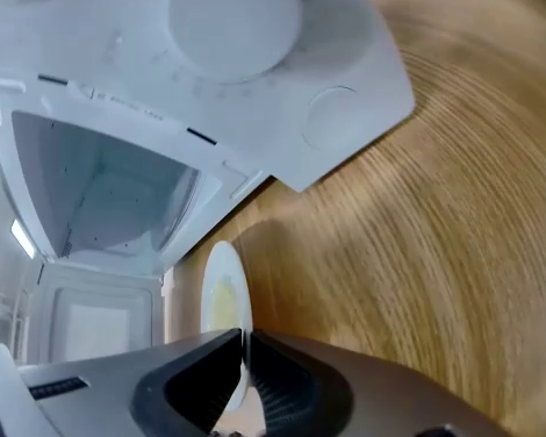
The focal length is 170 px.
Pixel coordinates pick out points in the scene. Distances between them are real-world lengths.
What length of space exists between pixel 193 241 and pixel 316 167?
183 mm

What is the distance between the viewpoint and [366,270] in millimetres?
96

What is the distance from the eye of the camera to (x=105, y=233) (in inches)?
10.09

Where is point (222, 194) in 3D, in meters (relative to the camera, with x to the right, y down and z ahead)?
(-0.047, -0.023, 0.162)

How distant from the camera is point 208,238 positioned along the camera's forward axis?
0.772ft

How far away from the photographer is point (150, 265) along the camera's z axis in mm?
279

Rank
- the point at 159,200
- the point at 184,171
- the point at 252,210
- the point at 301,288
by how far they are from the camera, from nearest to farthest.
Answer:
the point at 301,288, the point at 252,210, the point at 184,171, the point at 159,200

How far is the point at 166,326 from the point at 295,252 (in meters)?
0.320

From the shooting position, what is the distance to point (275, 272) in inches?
5.51

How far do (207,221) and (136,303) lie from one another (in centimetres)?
24.1

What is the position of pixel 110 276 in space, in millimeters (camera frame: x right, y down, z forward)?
(-299, 98, 231)

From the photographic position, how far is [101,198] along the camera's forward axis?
276 mm

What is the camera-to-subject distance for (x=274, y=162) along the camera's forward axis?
106mm

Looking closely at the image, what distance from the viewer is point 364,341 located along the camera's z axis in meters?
0.080

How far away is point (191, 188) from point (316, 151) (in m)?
0.165

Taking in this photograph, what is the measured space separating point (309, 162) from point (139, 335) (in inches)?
14.59

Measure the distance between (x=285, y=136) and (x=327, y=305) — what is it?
10.3 centimetres

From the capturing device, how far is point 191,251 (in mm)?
264

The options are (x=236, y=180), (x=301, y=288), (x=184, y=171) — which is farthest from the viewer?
(x=184, y=171)

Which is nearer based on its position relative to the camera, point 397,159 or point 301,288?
point 397,159

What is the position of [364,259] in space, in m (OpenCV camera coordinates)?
(0.055, 0.023, 0.099)

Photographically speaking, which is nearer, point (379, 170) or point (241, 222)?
point (379, 170)

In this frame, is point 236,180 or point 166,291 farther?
point 166,291
